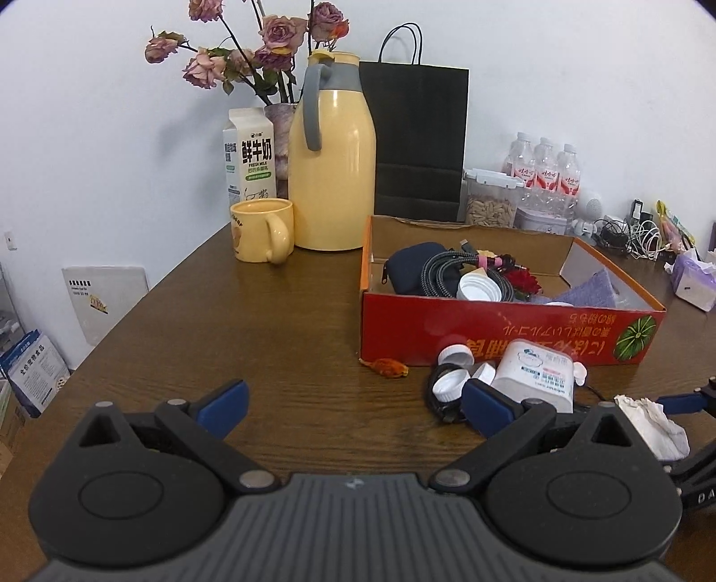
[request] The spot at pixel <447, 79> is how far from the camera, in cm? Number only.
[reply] 49.1
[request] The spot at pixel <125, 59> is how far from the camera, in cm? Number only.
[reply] 54.2
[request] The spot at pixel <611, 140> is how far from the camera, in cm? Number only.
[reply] 59.0
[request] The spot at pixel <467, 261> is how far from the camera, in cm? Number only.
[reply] 31.8
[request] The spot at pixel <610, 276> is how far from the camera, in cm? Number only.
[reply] 34.2
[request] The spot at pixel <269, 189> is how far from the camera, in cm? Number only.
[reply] 57.0
